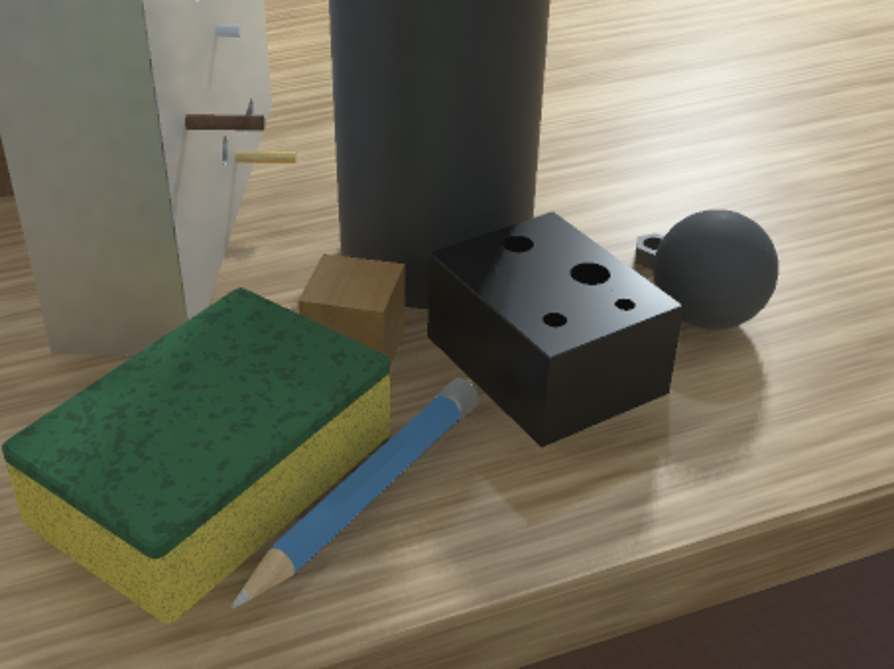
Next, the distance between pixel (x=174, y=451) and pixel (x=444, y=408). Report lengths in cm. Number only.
9

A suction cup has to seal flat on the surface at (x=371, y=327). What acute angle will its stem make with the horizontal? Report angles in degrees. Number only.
0

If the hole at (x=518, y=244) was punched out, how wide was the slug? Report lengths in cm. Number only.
1

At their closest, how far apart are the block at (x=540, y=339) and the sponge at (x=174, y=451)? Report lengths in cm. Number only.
4

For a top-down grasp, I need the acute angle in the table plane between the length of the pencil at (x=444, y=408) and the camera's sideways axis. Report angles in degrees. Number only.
55

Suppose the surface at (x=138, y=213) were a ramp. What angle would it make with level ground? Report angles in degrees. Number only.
90

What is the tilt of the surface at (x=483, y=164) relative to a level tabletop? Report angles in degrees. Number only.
90

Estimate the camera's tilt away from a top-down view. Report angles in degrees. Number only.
53

